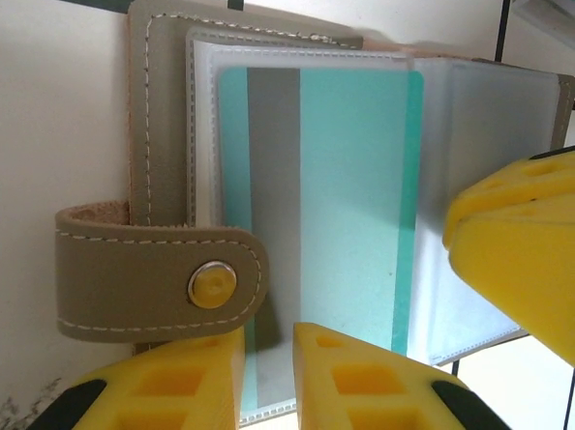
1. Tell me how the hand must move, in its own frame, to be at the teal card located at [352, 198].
The gripper should go 2.1 cm right, 3.0 cm up and 1.8 cm forward.
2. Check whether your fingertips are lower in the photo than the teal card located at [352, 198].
Yes.
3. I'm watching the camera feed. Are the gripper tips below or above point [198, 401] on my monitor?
In the picture, the gripper tips are above point [198, 401].
